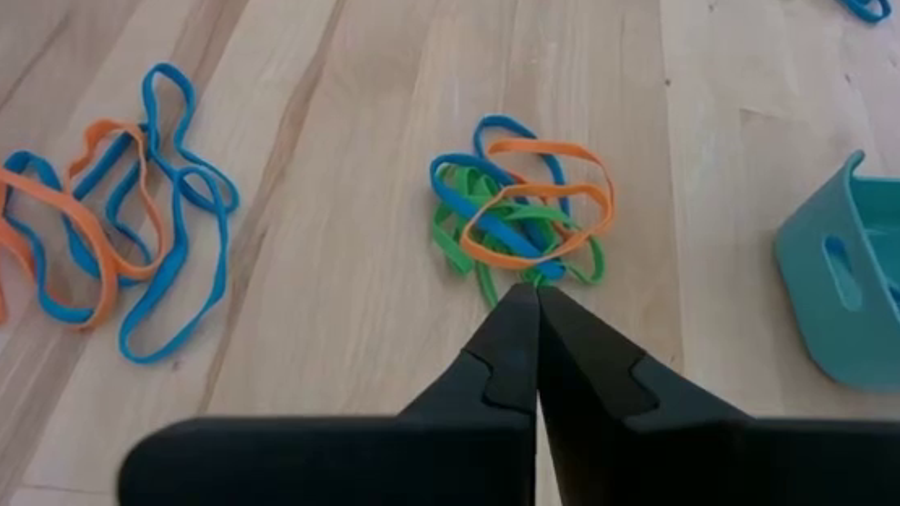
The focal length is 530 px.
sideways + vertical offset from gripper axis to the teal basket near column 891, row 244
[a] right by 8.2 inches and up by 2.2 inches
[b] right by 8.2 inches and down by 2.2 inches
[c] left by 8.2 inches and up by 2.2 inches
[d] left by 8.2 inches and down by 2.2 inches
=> b
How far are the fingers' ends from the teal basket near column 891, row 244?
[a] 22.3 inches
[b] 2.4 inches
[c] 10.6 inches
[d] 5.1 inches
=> c
